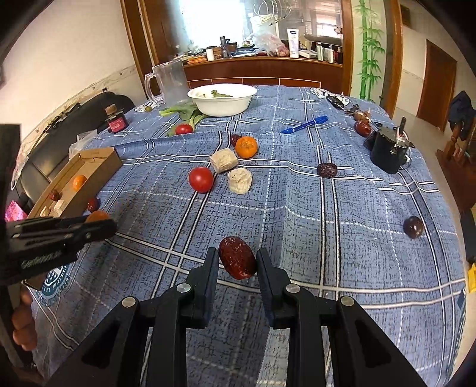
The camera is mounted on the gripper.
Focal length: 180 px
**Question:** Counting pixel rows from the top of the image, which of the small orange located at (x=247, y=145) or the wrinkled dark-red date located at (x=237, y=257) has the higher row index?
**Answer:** The wrinkled dark-red date

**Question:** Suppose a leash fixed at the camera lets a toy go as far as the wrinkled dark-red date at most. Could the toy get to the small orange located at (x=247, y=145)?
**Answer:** No

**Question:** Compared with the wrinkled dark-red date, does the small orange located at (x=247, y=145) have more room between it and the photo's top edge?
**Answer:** No

